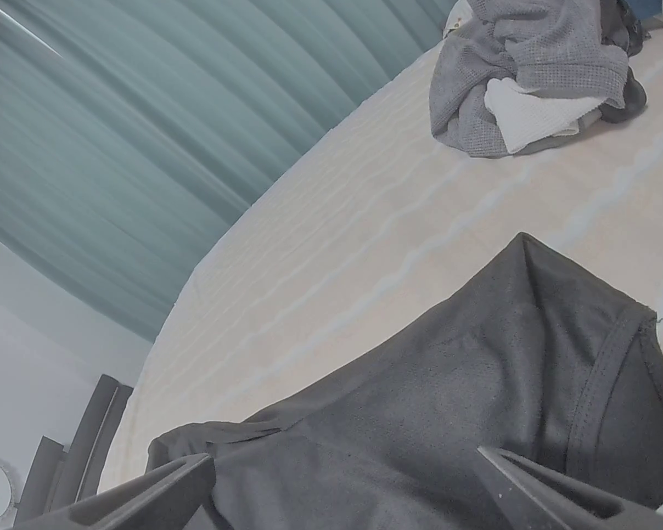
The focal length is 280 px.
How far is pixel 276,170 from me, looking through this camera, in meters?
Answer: 1.490
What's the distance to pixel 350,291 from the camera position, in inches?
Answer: 10.7
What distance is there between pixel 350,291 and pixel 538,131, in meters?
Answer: 0.219
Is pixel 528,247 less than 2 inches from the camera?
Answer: nope
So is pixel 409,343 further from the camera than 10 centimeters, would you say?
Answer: yep
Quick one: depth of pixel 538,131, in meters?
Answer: 0.196
